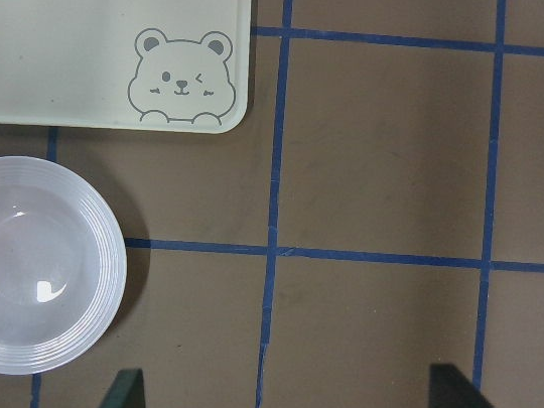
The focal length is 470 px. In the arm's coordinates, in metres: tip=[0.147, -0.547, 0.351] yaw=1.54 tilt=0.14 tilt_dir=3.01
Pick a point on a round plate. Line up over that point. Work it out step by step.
Round plate: pixel (23, 286)
Going straight down, the gripper lands at: (257, 276)
Offset right in the image ~ -0.254 m
Offset up in the image ~ -0.006 m
Image right, in the arm's axes = (cos(yaw), sin(yaw)) = (cos(1.54), sin(1.54)) = (0.031, 1.000)
Image up, in the arm's axes = (-sin(yaw), cos(yaw)) = (-1.000, 0.031)
Move = offset right * image right + offset up * image up = -0.254 * (0.031, 1.000) + (-0.006) * (-1.000, 0.031) = (-0.002, -0.254) m
Target = tip + move = (0.147, -0.547) + (-0.002, -0.254) = (0.145, -0.801) m
Distance to move = sqrt((-0.002)**2 + (-0.254)**2) = 0.254 m
Lined up already (within 0.02 m)? 0.254 >= 0.02, so no
